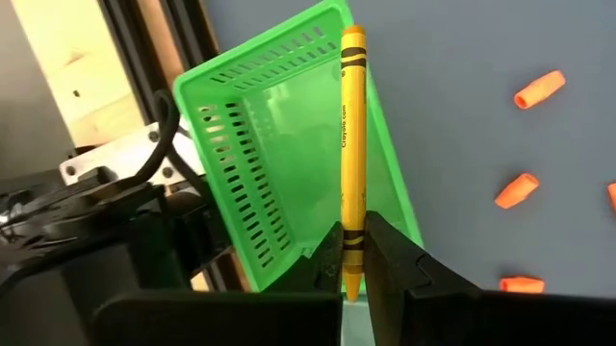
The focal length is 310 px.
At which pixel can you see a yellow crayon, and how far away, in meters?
(351,144), 0.093 meters

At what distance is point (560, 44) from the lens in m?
0.170

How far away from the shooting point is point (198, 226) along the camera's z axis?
190mm

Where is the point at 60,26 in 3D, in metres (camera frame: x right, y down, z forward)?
(-0.226, -0.135, 0.278)

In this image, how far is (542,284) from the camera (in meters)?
0.201

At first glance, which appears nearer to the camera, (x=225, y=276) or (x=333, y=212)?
(x=333, y=212)

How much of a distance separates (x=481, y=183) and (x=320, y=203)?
0.110 m

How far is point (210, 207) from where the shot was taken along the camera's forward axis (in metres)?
0.210

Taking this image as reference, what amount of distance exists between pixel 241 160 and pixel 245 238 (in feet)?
0.182

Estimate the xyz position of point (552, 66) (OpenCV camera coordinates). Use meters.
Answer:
(0.136, -0.061, 0.173)

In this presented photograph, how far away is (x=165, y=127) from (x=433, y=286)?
22.0 cm

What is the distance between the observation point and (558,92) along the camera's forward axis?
175 mm

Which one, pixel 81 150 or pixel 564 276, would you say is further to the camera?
pixel 81 150

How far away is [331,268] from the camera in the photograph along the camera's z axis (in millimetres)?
67

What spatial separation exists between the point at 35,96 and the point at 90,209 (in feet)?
0.995

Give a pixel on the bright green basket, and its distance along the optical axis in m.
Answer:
(279,153), 0.237 m

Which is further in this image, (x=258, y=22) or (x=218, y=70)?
(x=258, y=22)

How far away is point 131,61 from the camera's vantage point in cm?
24.3

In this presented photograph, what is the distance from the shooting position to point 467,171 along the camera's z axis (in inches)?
7.95
